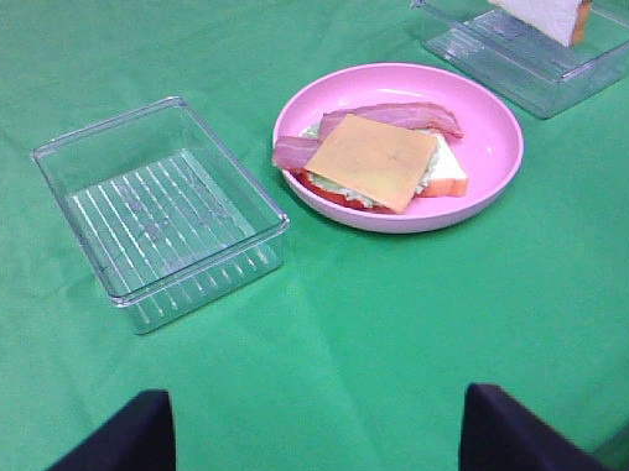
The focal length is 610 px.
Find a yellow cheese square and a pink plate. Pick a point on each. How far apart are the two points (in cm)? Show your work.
Yellow cheese square: at (379, 160), depth ≈ 49.7 cm
Pink plate: at (488, 153), depth ≈ 53.7 cm
Offset across the image ≈ 10.0 cm
Depth offset = 53.7 - 49.7 = 4.0 cm
Total distance = √(offset across the image² + depth offset²) = √(10.0² + 4.0²) = 10.8 cm
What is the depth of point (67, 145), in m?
0.51
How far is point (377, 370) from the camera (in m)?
0.41
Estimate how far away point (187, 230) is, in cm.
49.7
